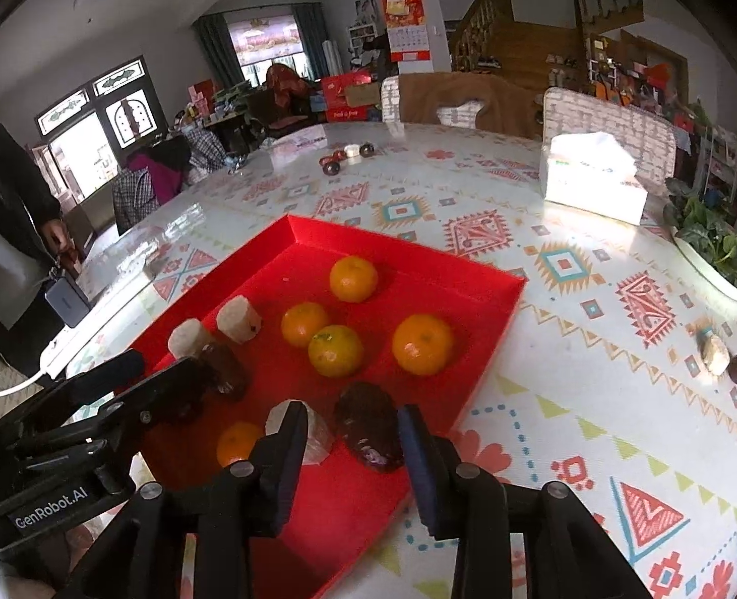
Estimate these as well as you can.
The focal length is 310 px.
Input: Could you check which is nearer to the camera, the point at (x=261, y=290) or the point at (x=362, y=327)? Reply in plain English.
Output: Going with the point at (x=362, y=327).
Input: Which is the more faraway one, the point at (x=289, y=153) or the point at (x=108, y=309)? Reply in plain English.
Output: the point at (x=289, y=153)
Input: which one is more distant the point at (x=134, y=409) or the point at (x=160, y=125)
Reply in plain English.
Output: The point at (x=160, y=125) is farther.
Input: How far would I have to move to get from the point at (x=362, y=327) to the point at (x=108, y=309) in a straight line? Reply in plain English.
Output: approx 34.1 centimeters
